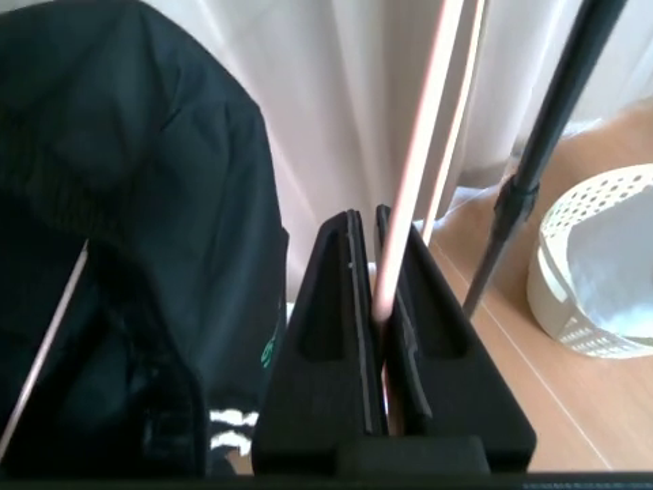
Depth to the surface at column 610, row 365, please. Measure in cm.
about 104.9 cm

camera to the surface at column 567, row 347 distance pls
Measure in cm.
about 108.4 cm

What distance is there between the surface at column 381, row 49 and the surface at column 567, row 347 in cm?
about 88.1 cm

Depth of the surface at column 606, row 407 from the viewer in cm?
about 100.7 cm

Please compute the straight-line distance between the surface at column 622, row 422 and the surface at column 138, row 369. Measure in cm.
about 111.1 cm

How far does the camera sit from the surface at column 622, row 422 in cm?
about 98.6 cm

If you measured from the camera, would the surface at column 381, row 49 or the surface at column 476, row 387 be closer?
the surface at column 476, row 387

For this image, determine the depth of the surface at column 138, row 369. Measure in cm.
about 26.9 cm

